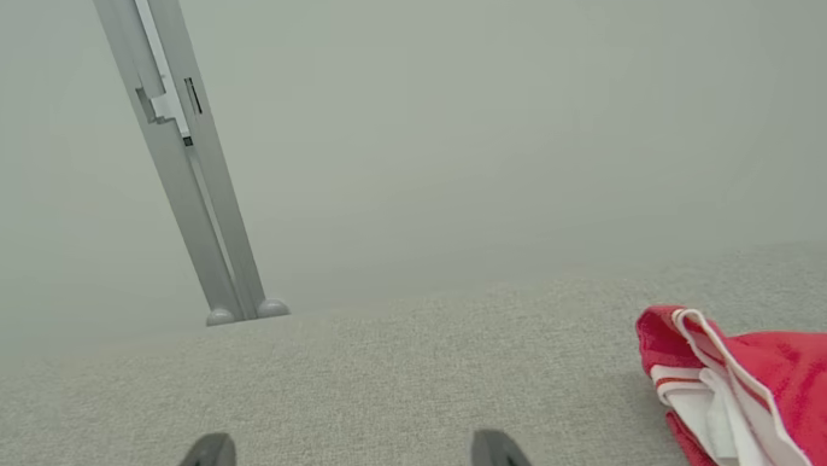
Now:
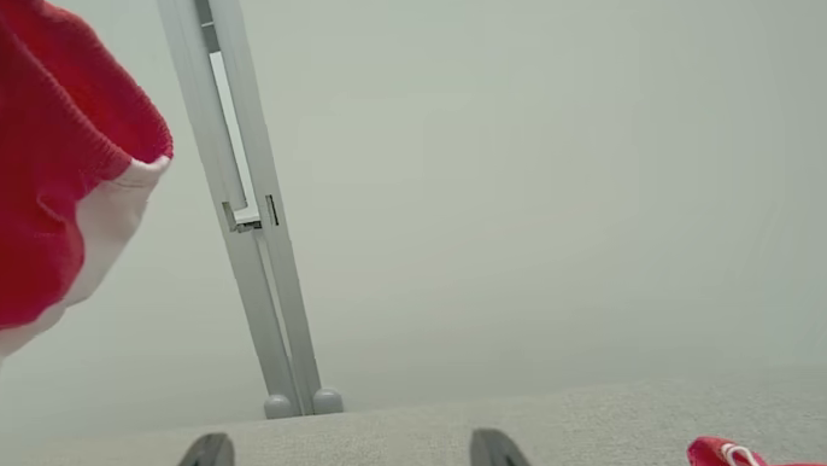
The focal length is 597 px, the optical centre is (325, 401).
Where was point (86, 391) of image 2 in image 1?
[13, 314]
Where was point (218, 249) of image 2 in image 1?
[137, 142]
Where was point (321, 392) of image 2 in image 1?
[266, 304]
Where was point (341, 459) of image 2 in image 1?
[266, 361]
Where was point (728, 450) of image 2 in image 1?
[679, 316]
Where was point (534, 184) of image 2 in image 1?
[482, 54]
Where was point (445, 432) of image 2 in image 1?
[380, 327]
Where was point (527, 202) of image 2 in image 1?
[475, 76]
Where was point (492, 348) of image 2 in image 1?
[443, 245]
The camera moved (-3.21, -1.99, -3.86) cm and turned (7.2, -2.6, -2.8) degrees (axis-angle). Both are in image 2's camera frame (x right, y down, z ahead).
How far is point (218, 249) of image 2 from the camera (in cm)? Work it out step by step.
Same point in image 1: (137, 142)
Lens distortion: small
Corrected for the turn = (137, 142) rotated by (-7.2, 2.6, 2.8) degrees = (184, 222)
Disparity in x = 184 - 218 = -34 px
Pixels from centre = 184 - 325 = -141 px
Depth = (focal length × move right - pixels from centre × move ahead) / disparity = (597 × (-3.21) - (-141) × (-3.86)) / (-34) = (-1916.37 - 544.26) / (-34) = -2460.63 / (-34) = 72.4 cm
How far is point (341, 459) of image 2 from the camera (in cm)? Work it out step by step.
Same point in image 1: (266, 361)
Lens distortion: small
Corrected for the turn = (266, 361) rotated by (-7.2, 2.6, 2.8) degrees = (293, 434)
Disparity in x = 293 - 341 = -48 px
Pixels from centre = 293 - 325 = -32 px
Depth = (focal length × move right - pixels from centre × move ahead) / disparity = (597 × (-3.21) - (-32) × (-3.86)) / (-48) = (-1916.37 - 123.52) / (-48) = -2039.89 / (-48) = 42.5 cm
